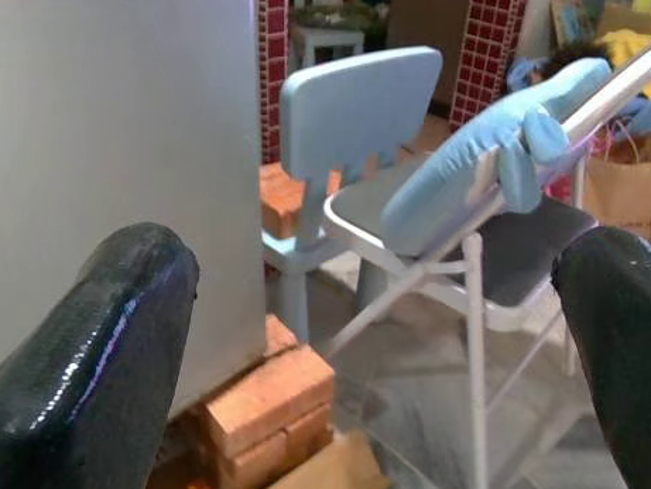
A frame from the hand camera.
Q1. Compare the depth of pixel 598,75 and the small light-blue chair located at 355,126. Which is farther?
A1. the small light-blue chair located at 355,126

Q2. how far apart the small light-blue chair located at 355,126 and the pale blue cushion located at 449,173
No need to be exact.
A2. around 0.32 metres

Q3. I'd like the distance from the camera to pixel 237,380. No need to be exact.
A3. around 0.91 metres

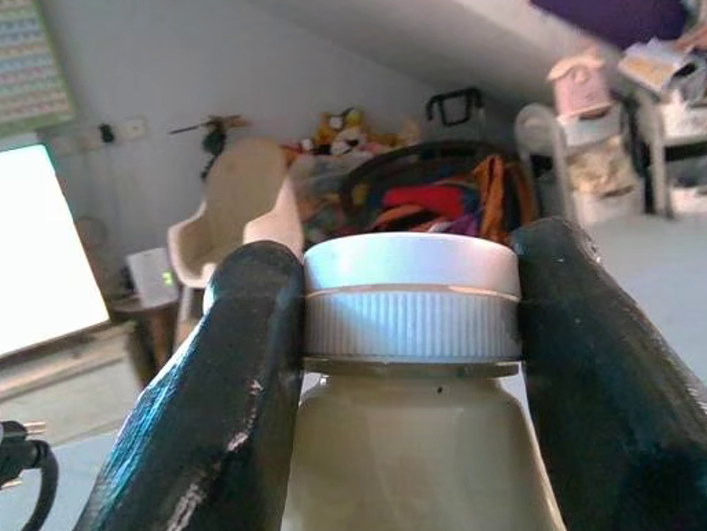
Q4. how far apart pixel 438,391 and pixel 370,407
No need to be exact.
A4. around 0.01 metres

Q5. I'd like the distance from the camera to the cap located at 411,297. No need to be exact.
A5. around 0.08 metres

